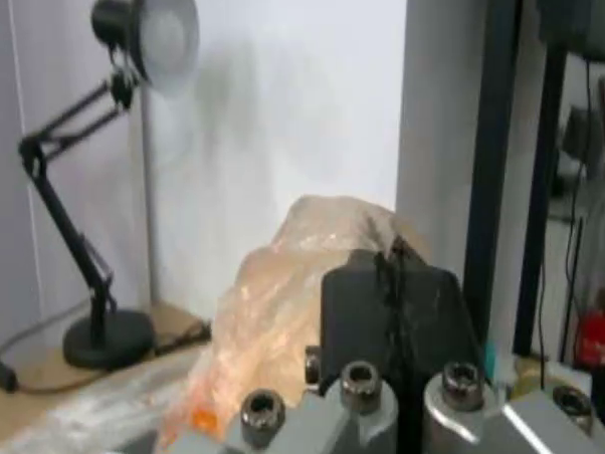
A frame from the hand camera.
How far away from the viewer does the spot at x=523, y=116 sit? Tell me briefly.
From the lens, the spot at x=523, y=116 is about 114.5 cm away.
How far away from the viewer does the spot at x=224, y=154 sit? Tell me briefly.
From the lens, the spot at x=224, y=154 is about 87.8 cm away.
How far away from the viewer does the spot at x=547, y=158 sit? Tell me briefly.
From the lens, the spot at x=547, y=158 is about 115.9 cm away.
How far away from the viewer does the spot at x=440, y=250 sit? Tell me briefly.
From the lens, the spot at x=440, y=250 is about 84.0 cm away.
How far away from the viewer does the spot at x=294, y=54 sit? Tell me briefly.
From the lens, the spot at x=294, y=54 is about 76.5 cm away.
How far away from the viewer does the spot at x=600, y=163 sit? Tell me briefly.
From the lens, the spot at x=600, y=163 is about 214.4 cm away.
